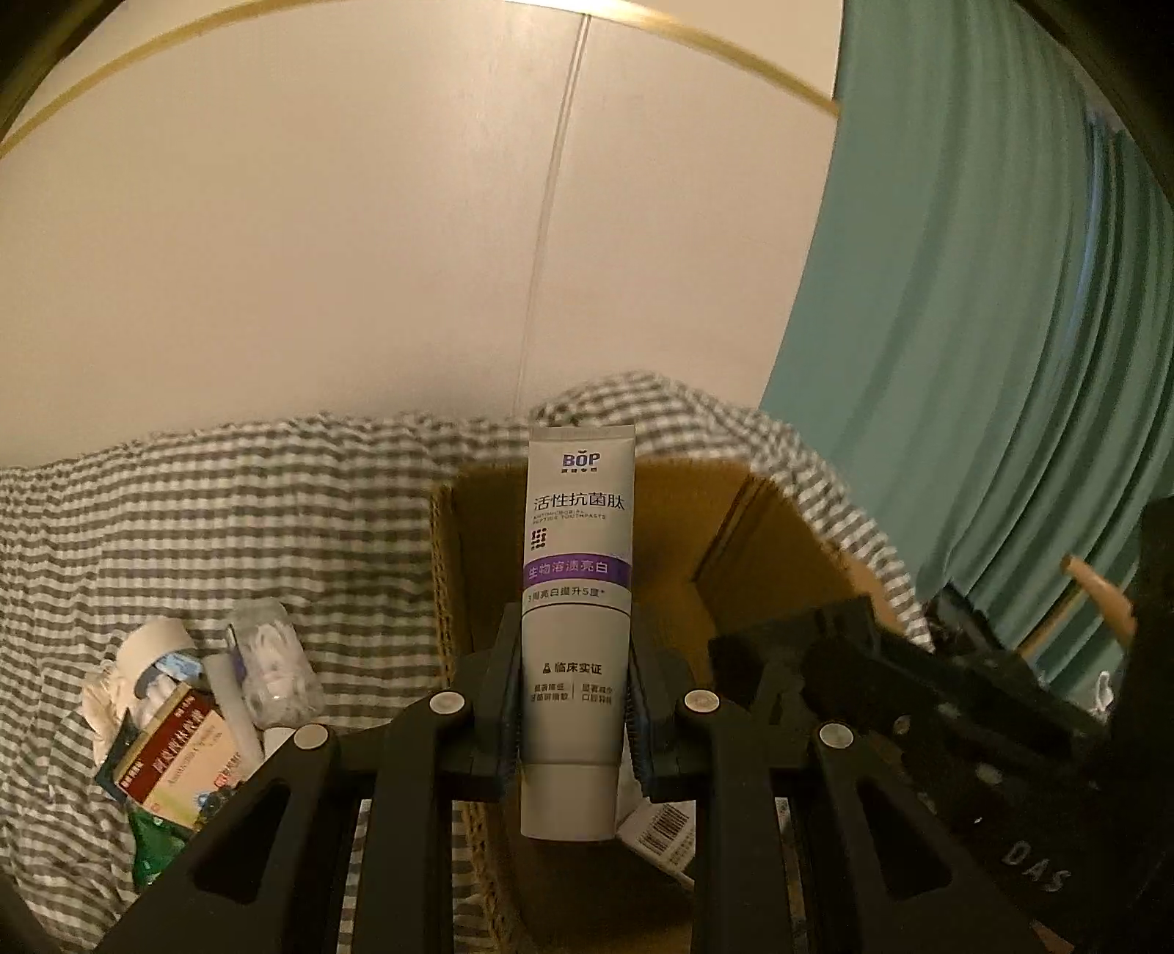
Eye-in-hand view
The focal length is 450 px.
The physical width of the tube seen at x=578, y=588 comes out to 2.5 cm.
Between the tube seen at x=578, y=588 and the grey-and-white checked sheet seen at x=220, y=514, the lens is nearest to the tube.
